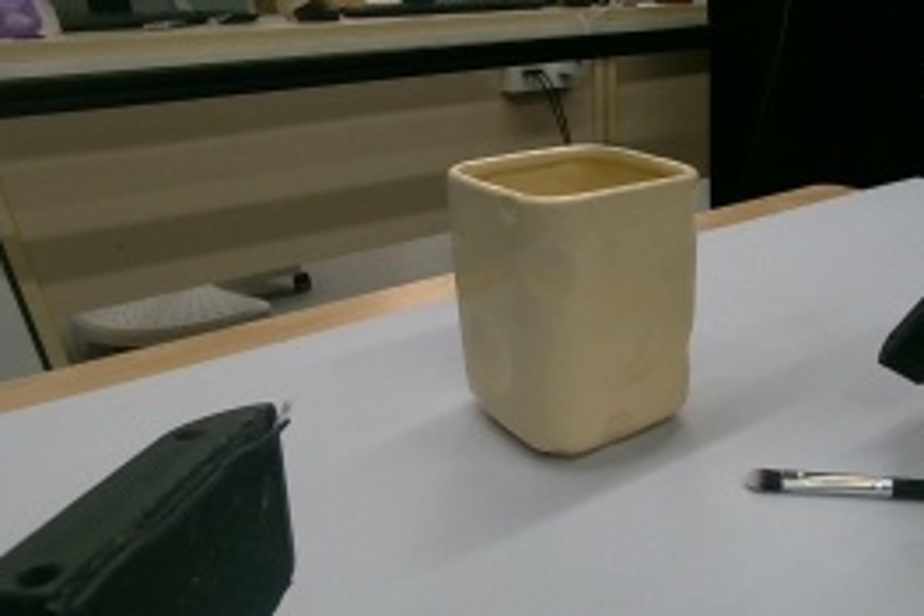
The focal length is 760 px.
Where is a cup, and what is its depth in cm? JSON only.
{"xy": [568, 215], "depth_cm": 26.2}
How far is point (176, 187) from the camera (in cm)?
130.8
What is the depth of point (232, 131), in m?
1.319
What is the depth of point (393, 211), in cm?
154.9
